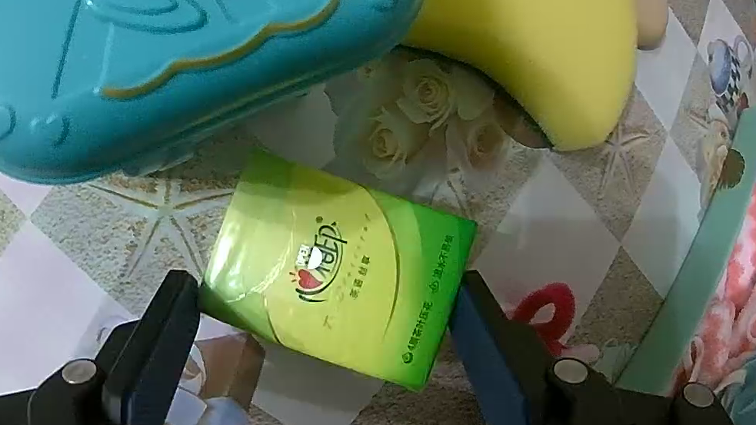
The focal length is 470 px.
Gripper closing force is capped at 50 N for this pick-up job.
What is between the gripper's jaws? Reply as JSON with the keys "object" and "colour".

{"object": "tissue pack", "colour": "green"}

Let me check the distance from the green tissue pack at (341, 276) to the yellow sponge at (534, 14). Answer in centimeters.

10.1 cm

To pick up the green tissue pack at (341, 276), how wide is it across? Answer in centimeters.

5.6 cm

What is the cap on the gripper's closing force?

50 N

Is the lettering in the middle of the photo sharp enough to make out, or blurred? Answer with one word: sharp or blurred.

Sharp

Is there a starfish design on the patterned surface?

Yes, there is.

